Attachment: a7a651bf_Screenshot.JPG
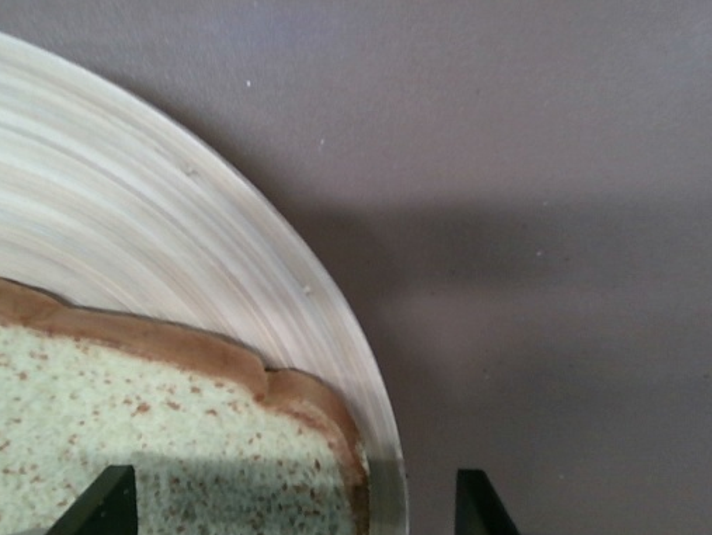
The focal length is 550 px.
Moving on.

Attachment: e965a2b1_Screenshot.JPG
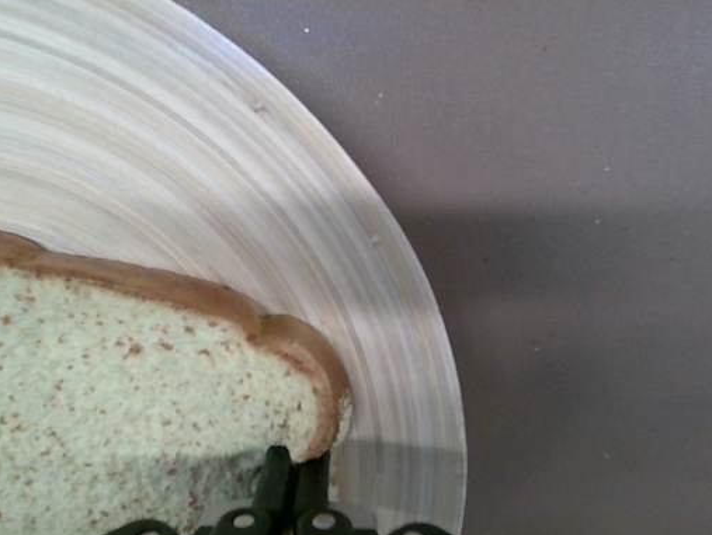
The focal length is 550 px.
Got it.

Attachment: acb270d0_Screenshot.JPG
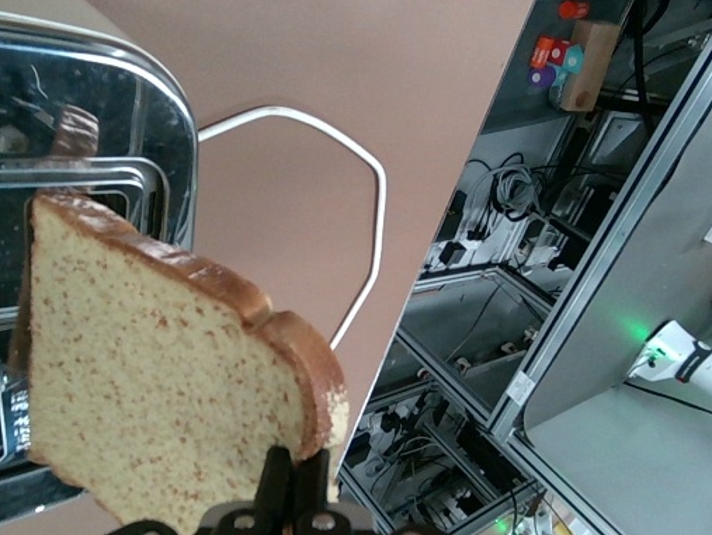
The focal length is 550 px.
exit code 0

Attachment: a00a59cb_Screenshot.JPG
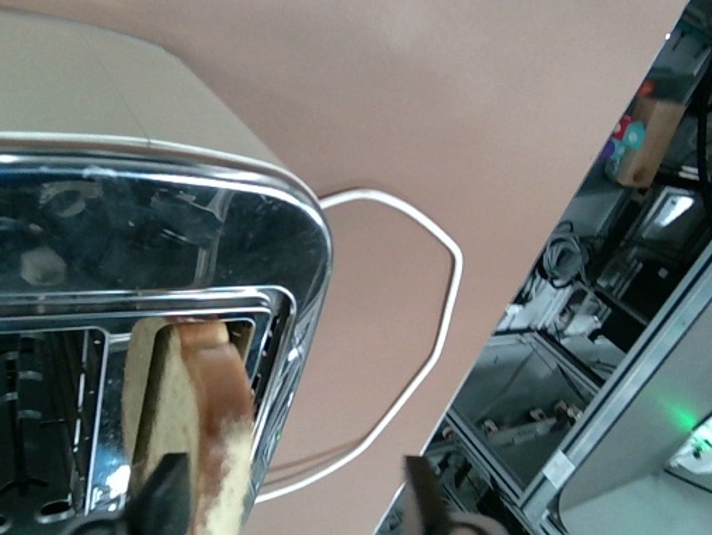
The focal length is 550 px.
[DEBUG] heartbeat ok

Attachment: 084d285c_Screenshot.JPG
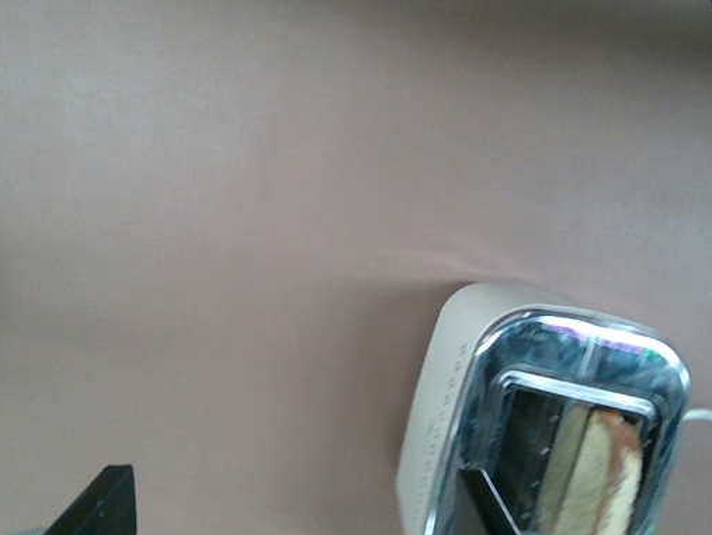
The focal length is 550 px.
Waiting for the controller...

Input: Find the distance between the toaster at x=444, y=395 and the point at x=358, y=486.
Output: 0.203 m
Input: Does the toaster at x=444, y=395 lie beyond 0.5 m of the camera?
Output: no
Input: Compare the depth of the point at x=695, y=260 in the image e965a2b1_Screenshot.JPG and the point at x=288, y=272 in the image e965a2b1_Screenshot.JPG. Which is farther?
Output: the point at x=695, y=260 in the image e965a2b1_Screenshot.JPG
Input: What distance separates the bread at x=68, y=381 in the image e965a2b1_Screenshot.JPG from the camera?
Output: 0.141 m
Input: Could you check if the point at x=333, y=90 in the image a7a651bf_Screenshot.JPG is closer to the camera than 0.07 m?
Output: no
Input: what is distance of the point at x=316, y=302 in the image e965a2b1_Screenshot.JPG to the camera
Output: 0.147 m
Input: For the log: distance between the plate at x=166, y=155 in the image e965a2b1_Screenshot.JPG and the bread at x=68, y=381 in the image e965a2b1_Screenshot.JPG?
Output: 0.066 m
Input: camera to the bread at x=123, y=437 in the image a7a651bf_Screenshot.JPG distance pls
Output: 0.150 m
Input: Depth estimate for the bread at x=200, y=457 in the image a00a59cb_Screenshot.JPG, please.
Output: 0.174 m
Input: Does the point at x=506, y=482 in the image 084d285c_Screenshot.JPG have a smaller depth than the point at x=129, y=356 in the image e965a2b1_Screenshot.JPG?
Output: no
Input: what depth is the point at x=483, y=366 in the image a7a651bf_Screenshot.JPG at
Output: 0.195 m
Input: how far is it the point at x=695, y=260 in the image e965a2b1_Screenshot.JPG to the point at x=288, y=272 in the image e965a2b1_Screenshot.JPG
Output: 0.138 m
